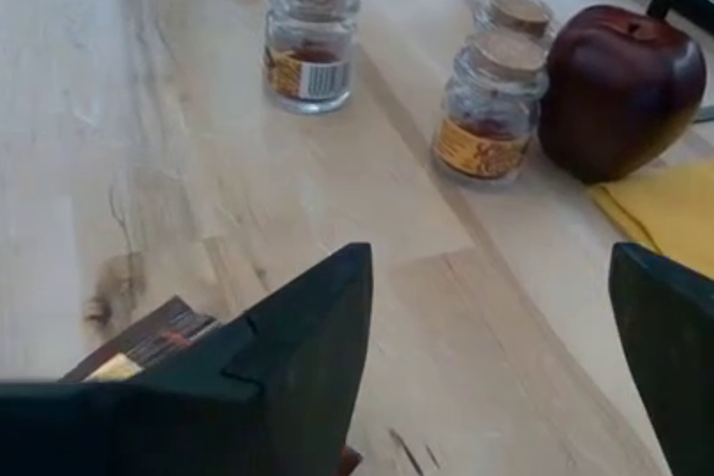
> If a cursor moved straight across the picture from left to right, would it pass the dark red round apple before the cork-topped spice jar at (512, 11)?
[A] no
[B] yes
[A]
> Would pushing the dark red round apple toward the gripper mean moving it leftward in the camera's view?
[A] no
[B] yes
[B]
